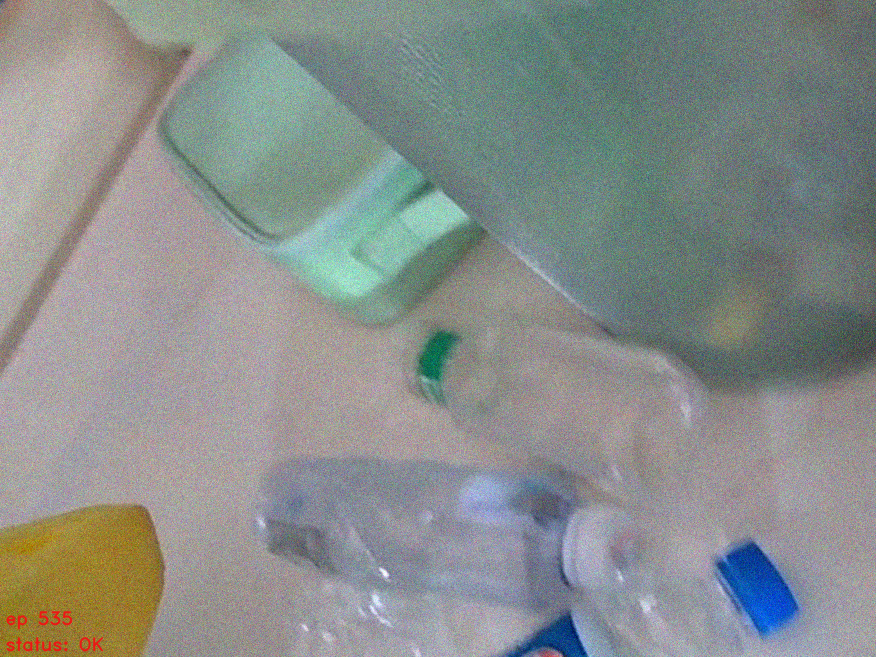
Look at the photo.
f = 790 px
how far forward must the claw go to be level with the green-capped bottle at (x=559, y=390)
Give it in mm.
196 mm
